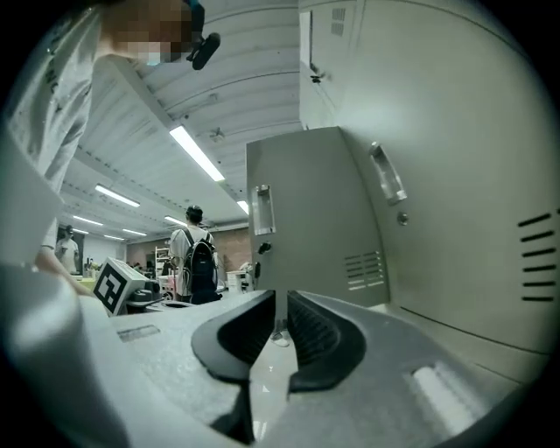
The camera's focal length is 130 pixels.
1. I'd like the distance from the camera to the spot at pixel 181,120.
1282 millimetres
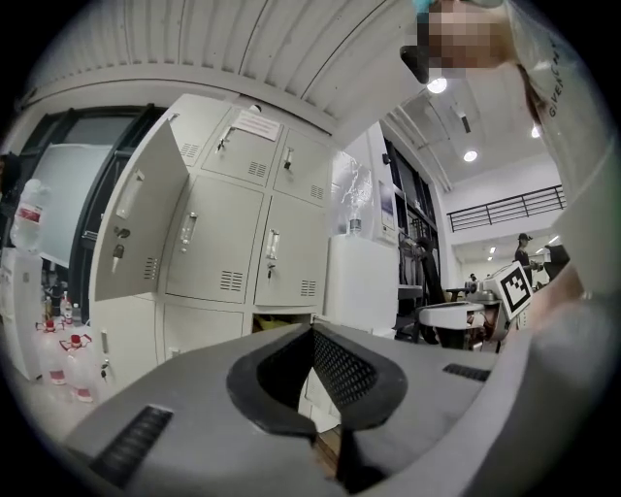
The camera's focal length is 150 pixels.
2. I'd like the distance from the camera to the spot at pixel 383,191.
1866 millimetres
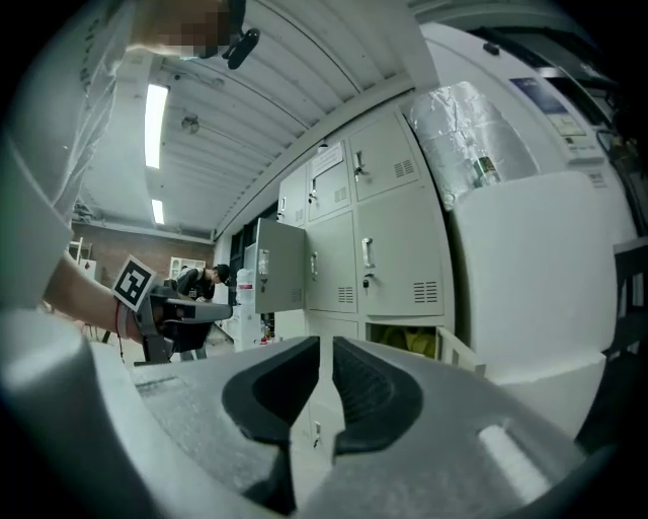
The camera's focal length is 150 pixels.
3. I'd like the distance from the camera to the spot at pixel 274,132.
1561 millimetres
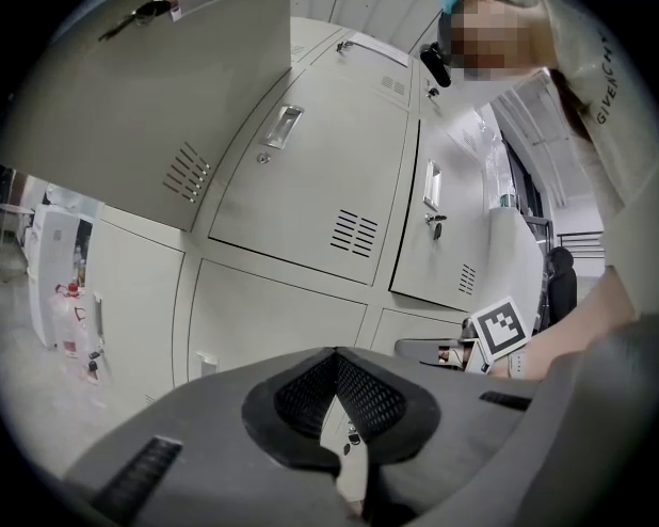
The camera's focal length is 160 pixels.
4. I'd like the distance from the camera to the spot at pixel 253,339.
216 millimetres
